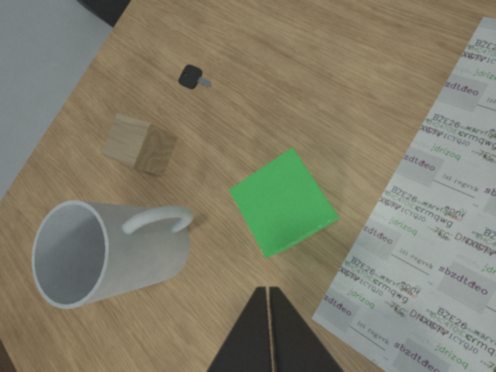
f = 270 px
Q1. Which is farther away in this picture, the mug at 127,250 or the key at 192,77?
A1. key

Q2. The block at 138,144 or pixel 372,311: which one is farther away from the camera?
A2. block at 138,144

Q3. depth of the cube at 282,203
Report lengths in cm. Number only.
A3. 19.9

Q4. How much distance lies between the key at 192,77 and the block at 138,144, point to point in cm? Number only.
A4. 10.7

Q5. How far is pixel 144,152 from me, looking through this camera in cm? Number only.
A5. 27.4

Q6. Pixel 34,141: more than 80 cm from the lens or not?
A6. yes

